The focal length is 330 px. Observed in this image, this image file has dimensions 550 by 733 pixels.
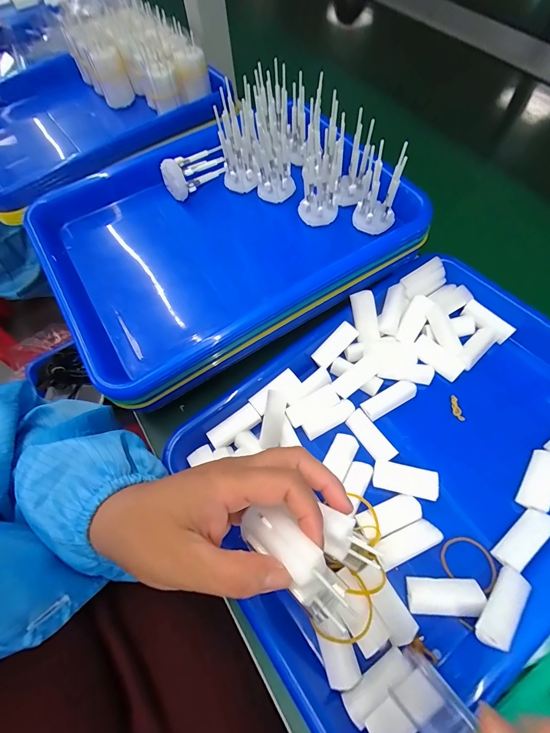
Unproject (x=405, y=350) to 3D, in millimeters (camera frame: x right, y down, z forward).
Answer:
(117, -14, 301)

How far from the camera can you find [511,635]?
0.20 meters

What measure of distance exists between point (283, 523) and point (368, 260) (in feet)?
0.73

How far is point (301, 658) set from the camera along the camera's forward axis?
0.22m

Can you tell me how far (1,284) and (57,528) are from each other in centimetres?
88.8

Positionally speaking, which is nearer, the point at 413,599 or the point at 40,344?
the point at 413,599

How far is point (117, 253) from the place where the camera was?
351 mm

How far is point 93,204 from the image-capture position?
0.35 m

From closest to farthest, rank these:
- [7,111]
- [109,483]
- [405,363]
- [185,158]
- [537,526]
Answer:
[109,483] < [537,526] < [405,363] < [185,158] < [7,111]

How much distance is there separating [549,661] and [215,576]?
0.21 metres

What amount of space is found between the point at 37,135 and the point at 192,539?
63.3 cm

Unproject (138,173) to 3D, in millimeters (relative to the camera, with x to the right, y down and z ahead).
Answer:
(-143, -203, 352)

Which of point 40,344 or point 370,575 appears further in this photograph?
point 40,344

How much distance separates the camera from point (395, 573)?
23.4cm

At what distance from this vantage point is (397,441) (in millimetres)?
278

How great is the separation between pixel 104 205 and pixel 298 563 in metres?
0.39

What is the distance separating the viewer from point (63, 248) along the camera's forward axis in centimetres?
34.0

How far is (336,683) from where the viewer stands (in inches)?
8.13

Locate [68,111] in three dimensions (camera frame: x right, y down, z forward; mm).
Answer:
(-287, -356, 465)

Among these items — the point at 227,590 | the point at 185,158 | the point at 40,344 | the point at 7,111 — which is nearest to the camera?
the point at 227,590

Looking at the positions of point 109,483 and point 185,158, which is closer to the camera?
point 109,483

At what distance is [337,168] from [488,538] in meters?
0.33

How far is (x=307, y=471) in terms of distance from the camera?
202 mm
